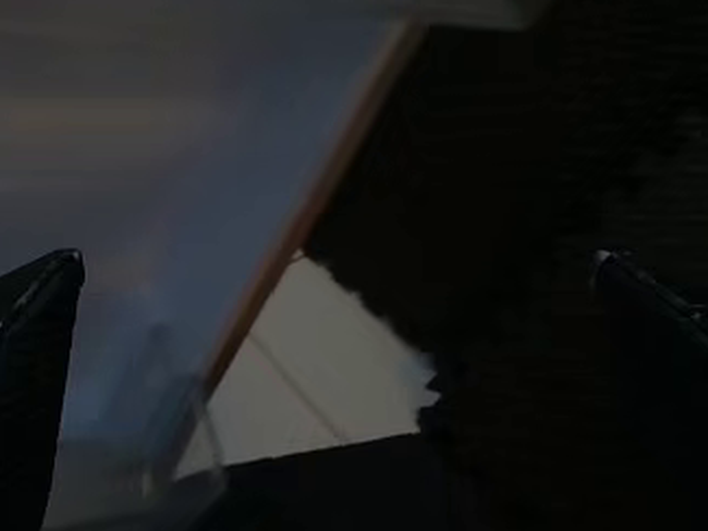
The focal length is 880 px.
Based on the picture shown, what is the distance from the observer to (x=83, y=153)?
34.9 cm

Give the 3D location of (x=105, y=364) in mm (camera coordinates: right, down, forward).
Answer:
(-130, 52, 454)

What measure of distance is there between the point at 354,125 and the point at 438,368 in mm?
731

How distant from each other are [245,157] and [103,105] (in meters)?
0.067

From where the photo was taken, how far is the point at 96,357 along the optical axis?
1.481 ft

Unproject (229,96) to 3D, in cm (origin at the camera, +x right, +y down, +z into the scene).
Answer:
(-5.1, -6.9, 35.3)

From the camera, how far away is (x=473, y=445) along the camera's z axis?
3.218ft

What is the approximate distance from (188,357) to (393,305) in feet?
2.178

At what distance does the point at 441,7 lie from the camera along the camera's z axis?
241mm

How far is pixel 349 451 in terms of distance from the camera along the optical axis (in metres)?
0.936

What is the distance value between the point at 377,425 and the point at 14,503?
2.994 feet

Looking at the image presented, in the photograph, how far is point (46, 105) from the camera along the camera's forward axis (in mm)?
319

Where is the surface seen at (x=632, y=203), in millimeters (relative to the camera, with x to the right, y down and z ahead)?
(281, -64, 917)

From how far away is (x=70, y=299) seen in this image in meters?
0.104

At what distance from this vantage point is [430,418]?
1.004 metres

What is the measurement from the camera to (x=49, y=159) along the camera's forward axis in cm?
34.4
